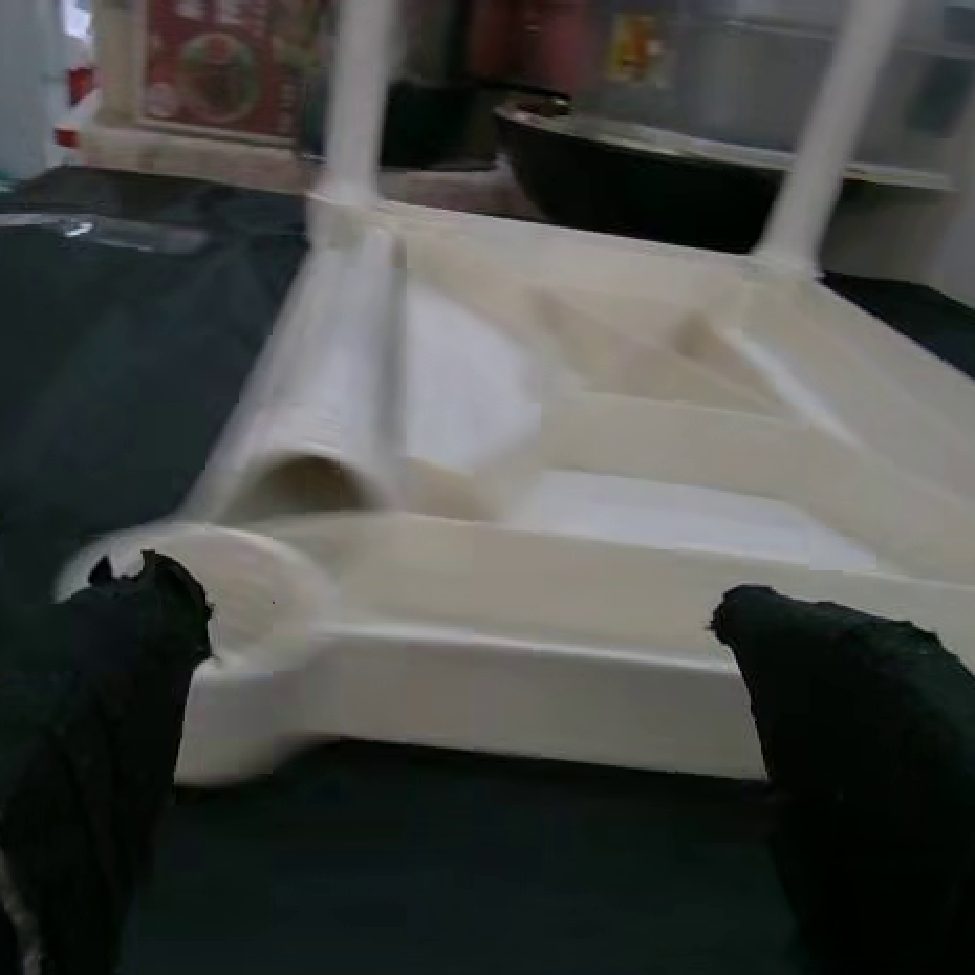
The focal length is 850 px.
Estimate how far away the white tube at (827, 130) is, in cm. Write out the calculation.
Actual span ≈ 3.3 cm
Endpoints: (806, 123), (856, 140)
Span in pixels = √((856 - 806)² + (140 - 123)²) = 53 px
Depth = focal length × actual span / span in pixels = 850 × 3.3 / 53 = 52.9 cm
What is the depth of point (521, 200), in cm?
87.8
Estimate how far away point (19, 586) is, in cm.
23.8
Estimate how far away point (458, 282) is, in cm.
52.7
